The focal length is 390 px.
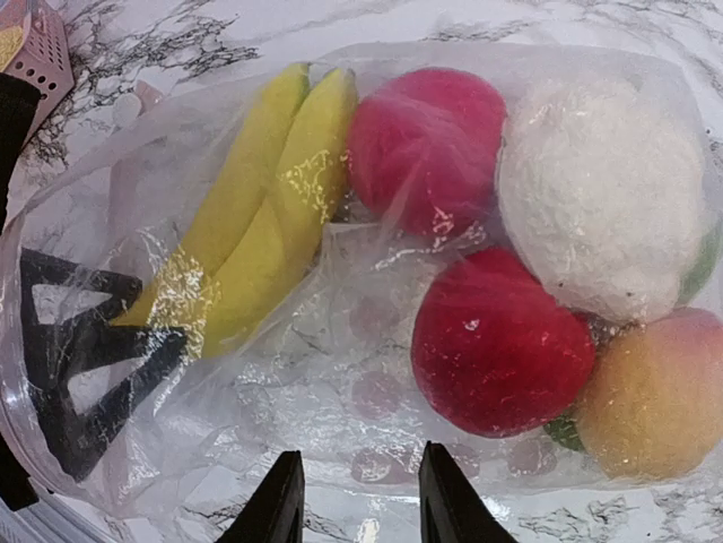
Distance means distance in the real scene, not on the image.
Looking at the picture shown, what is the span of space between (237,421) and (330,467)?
57 millimetres

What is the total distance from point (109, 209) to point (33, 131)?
0.189 m

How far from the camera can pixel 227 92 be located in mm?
248

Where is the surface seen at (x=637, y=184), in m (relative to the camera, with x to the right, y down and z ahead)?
(0.100, -0.029, 0.109)

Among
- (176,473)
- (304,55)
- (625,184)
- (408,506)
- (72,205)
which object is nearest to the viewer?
(625,184)

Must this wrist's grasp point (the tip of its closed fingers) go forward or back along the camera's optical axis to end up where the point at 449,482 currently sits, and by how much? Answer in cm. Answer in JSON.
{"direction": "back", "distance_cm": 2.1}

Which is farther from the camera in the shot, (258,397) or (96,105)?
(96,105)

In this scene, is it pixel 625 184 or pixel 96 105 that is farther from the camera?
pixel 96 105

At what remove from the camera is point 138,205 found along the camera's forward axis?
243mm

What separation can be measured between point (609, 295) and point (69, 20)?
607mm

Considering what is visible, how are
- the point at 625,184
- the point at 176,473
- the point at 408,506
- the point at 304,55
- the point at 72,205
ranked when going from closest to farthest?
the point at 625,184, the point at 408,506, the point at 176,473, the point at 304,55, the point at 72,205

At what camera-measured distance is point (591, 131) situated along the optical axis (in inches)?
4.47

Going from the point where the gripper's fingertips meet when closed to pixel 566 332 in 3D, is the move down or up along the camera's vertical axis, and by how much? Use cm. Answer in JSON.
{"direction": "up", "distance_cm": 3.0}

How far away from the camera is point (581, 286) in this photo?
0.116 meters

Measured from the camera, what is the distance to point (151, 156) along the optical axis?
25.0 cm

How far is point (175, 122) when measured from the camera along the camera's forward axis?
25.2 cm

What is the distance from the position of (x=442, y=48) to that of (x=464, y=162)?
13.5 cm

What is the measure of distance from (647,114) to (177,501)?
1.065 feet

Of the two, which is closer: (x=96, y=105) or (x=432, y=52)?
(x=432, y=52)

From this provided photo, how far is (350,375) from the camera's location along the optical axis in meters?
0.191

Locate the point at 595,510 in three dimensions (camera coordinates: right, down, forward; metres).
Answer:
(0.135, 0.135, 0.158)

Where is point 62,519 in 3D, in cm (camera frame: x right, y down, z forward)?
(-25.2, 21.8, 22.2)

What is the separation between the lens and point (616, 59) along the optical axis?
196 mm

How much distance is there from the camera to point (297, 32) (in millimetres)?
246

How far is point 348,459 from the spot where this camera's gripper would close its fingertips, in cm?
10.7

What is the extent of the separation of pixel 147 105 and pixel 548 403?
32.7cm

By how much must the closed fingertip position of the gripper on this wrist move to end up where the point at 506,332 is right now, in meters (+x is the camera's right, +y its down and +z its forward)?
(0.046, -0.031, 0.021)
